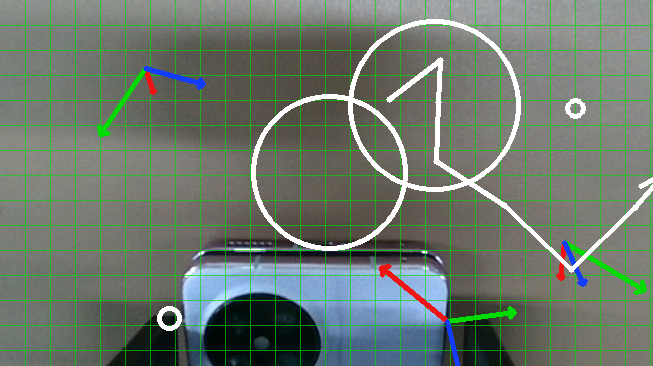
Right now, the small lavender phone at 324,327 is 32 mm from the gripper tips.
